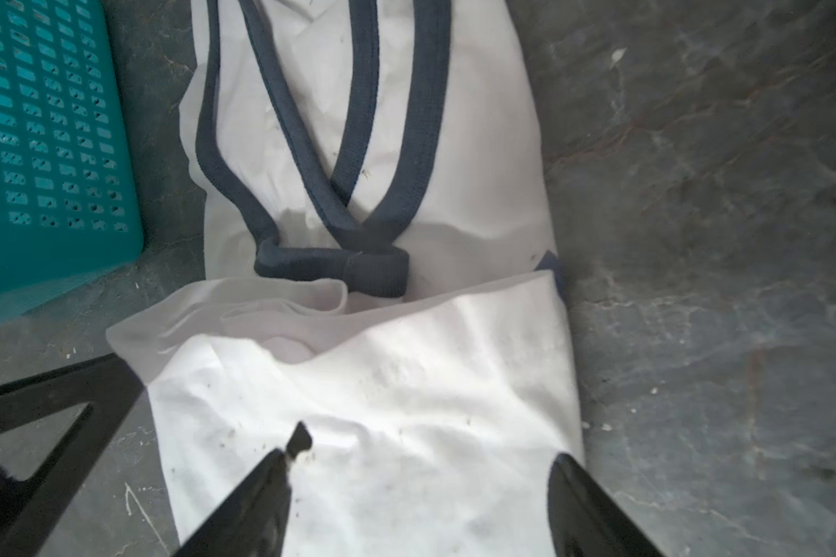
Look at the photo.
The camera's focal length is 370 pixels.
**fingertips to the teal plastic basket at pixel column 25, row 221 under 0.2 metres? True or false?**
false

